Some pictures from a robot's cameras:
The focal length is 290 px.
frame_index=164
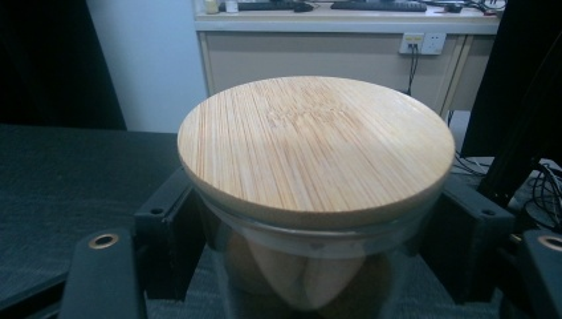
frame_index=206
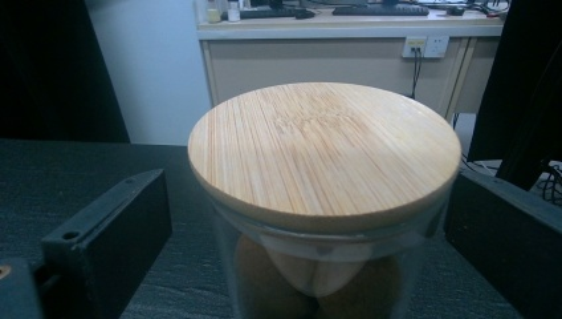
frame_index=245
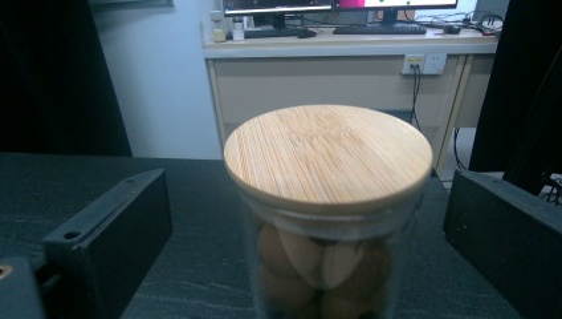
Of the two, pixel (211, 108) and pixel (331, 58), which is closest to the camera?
pixel (331, 58)
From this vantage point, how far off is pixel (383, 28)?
139.8 centimeters
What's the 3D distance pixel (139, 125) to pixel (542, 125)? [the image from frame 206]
188.8 centimeters
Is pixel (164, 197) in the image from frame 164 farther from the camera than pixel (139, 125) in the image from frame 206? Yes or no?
no
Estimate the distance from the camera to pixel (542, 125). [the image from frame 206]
104.1 centimeters
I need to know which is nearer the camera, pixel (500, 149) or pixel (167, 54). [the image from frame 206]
pixel (500, 149)
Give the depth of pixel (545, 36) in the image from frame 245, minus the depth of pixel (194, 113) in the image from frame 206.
-60.5 centimeters
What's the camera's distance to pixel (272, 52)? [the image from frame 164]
137.7 centimeters
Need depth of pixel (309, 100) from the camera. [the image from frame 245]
145.2 centimeters
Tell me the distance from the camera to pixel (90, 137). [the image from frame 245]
148.1 centimeters
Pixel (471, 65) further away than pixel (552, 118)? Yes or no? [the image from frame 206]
yes
